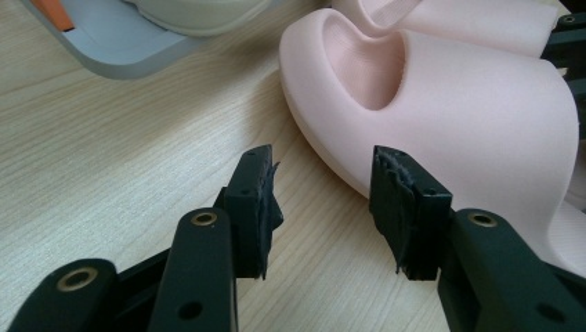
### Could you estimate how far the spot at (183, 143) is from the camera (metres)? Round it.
0.16 m

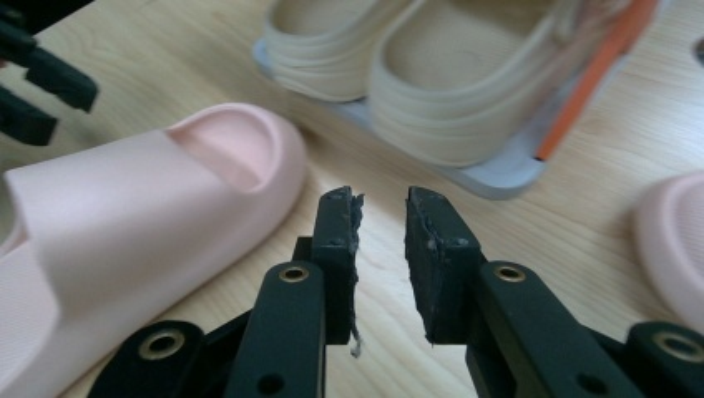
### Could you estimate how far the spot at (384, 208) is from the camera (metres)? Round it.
0.21 m

